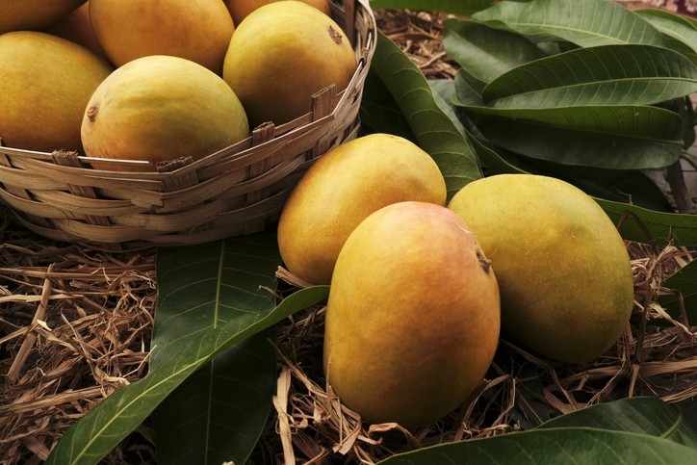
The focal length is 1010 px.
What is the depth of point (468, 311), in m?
0.46
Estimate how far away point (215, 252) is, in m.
0.57
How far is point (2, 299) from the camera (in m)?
0.55
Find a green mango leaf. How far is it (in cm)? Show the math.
Position in the image: (587, 135)
Endpoints: (477, 127), (682, 141)
Size in pixels = √((682 − 477)² + (141 − 127)²) = 205 px
Real size ≈ 13.0 cm
Depth = focal length × real size ÷ size in pixels = 1010 × 13.0 ÷ 205 = 64.0 cm
